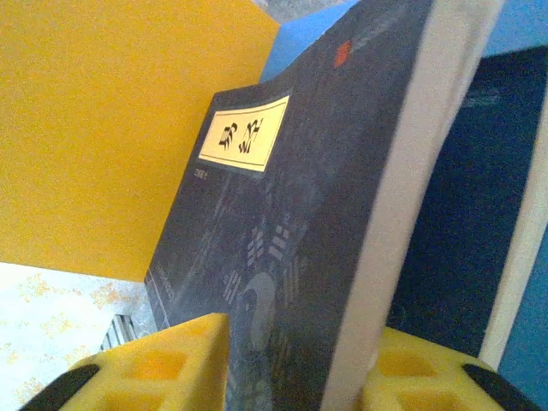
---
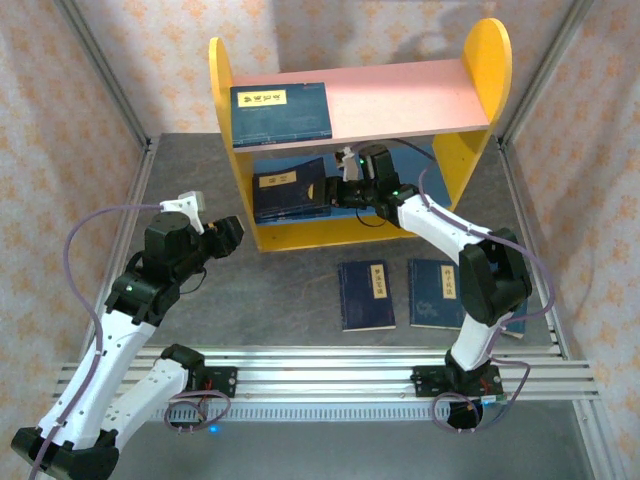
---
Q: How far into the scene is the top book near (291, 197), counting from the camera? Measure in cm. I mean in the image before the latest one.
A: 9.4 cm
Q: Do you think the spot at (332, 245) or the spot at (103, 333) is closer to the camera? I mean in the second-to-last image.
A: The spot at (332, 245)
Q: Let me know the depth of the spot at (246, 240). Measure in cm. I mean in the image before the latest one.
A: 11.2 cm
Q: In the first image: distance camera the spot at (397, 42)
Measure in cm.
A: 7.0 cm
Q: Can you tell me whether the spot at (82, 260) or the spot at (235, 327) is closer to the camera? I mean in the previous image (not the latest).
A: The spot at (235, 327)
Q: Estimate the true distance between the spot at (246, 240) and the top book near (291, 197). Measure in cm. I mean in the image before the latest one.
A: 2.7 cm
